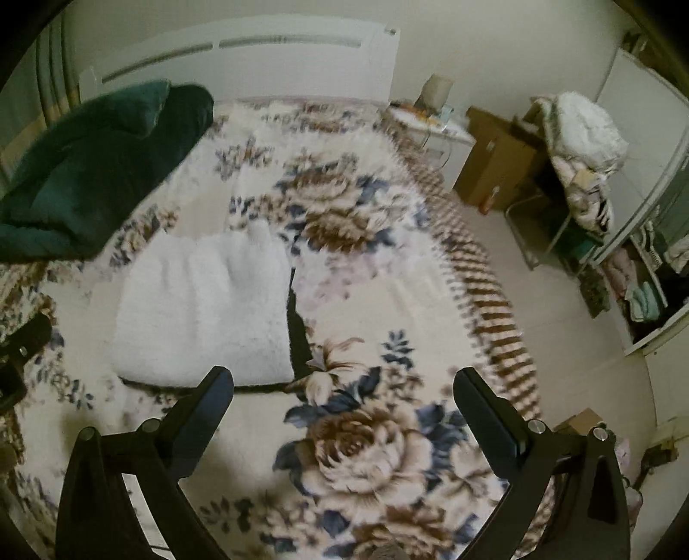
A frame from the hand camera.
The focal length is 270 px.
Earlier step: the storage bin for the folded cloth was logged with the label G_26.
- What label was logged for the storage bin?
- G_26
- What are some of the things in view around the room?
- Bed, headboard, dark green bedding, white cloth, bedside table, lamp, cardboard box, clothes, wardrobe
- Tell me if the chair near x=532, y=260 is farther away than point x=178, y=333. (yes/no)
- Yes
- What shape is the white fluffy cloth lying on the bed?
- It is roughly rectangular.
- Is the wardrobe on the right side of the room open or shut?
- The wardrobe is partly open, with clothes visible inside.
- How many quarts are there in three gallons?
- There are 12 quarts in three gallons.
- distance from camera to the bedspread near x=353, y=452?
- 27.9 cm
